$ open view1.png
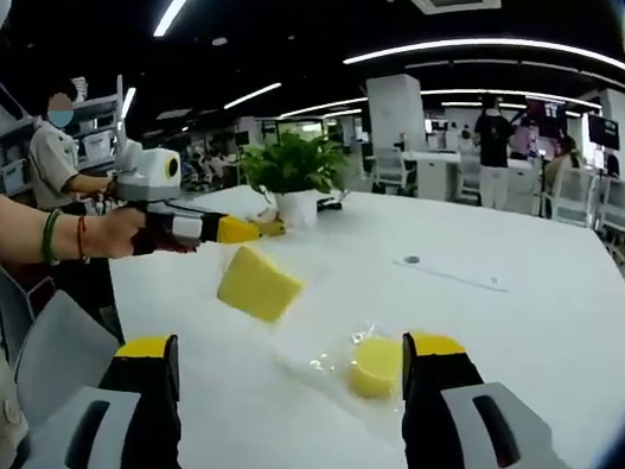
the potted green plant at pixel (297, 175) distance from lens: 78.3 cm
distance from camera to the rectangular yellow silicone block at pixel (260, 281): 27.3 cm
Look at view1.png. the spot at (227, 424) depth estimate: 22.7 cm
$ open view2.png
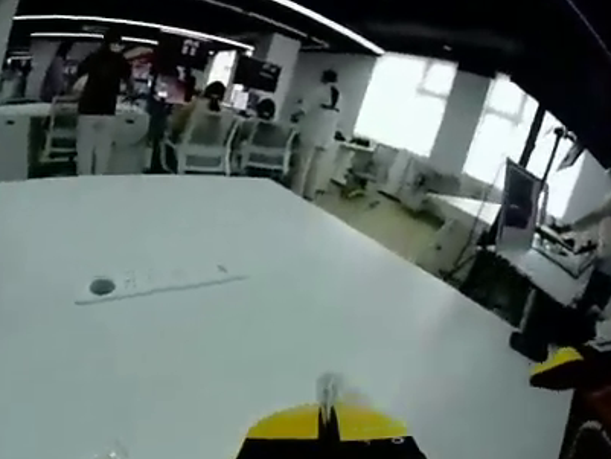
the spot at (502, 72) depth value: 389.9 cm
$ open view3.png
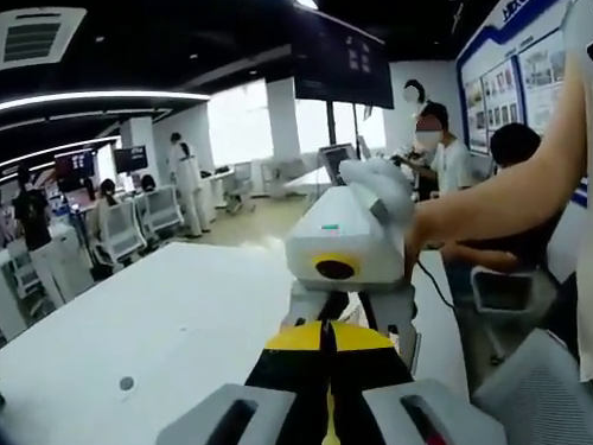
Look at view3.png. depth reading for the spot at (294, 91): 67.5 cm
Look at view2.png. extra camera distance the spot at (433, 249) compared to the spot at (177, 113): 86.7 cm
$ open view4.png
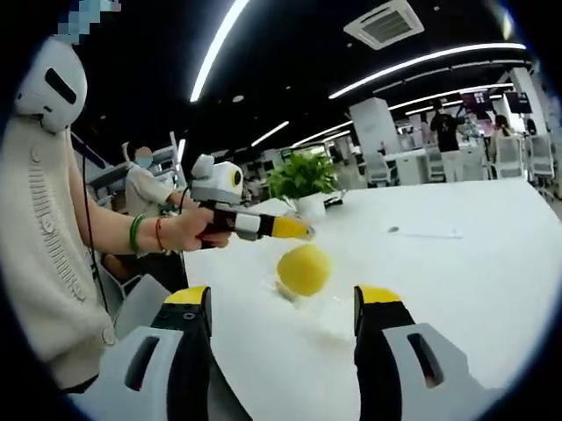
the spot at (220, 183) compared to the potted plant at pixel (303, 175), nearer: The spot at (220, 183)
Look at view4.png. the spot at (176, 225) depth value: 25.0 cm
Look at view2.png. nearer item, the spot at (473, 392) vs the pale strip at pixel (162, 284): The spot at (473, 392)
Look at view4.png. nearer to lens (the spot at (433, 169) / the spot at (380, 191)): The spot at (380, 191)
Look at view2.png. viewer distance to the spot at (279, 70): 353.5 cm
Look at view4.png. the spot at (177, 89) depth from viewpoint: 218.8 cm
